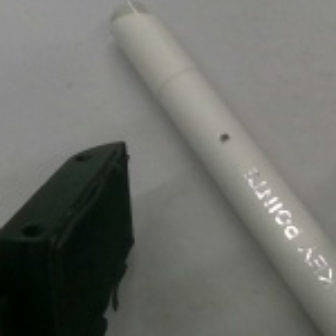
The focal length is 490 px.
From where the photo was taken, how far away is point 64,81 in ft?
0.438

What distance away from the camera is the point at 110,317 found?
0.108 meters

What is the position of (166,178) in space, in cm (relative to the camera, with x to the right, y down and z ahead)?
(0.0, 0.2, 11.9)

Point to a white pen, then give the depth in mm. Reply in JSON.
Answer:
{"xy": [269, 211], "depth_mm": 103}

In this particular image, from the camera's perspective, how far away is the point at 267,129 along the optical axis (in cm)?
12.1

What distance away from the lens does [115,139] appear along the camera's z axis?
4.91 inches

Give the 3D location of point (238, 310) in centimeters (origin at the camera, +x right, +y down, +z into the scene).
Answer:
(1.5, 3.0, 10.5)

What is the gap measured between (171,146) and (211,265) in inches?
1.23

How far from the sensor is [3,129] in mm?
130

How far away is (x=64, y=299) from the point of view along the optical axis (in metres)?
0.067

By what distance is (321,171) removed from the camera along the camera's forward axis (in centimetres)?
11.5

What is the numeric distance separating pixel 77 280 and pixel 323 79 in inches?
3.36

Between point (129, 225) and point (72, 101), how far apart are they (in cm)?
4.3

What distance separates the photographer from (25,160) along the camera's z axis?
0.125m

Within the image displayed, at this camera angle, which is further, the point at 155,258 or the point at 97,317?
the point at 155,258

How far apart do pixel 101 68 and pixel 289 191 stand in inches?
2.42

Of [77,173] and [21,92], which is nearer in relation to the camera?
[77,173]

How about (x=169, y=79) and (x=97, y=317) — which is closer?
(x=97, y=317)
